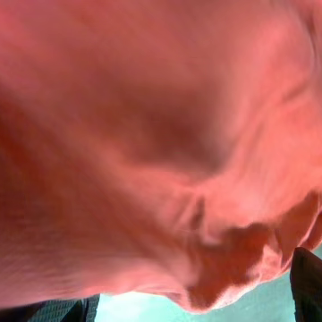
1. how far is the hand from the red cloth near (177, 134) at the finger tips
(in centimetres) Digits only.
4
